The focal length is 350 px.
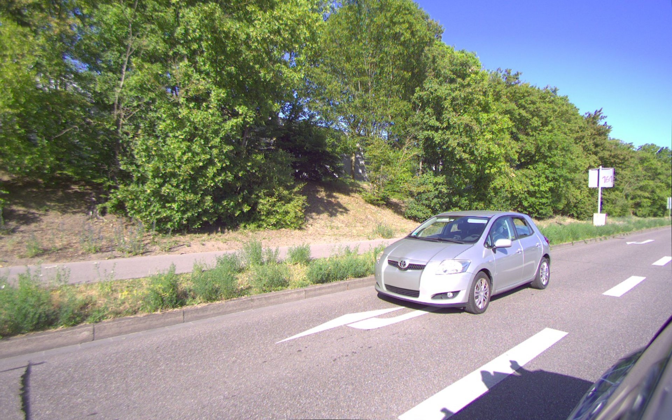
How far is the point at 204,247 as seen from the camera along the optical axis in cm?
917

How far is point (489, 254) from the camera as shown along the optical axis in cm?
534

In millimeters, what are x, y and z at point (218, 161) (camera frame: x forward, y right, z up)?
(9496, -3089, 1158)

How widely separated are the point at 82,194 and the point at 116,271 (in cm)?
505

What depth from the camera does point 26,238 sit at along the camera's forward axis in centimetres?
770

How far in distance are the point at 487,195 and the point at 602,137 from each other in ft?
85.0

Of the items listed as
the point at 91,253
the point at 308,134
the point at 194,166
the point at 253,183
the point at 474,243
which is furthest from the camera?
the point at 308,134

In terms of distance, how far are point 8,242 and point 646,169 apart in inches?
3014

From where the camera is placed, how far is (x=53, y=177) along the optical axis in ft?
33.5

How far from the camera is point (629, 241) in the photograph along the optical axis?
55.8ft

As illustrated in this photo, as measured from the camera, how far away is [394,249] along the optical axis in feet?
19.1

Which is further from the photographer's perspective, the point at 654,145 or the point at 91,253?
the point at 654,145

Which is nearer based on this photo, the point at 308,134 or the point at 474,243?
the point at 474,243

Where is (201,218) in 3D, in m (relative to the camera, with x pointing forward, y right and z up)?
(10.04, -3.76, -0.35)

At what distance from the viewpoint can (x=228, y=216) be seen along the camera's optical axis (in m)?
11.6

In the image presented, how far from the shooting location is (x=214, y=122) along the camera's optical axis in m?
9.27

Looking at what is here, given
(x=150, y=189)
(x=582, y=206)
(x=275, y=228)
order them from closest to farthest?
(x=150, y=189) < (x=275, y=228) < (x=582, y=206)

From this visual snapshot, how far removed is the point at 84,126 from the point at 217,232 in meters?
4.16

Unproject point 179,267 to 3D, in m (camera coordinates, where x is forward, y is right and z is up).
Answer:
(6.99, -3.05, -1.18)

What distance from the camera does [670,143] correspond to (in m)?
66.3

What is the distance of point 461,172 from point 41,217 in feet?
56.3

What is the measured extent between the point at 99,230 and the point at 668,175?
249 feet

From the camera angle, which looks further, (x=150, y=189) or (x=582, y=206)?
(x=582, y=206)
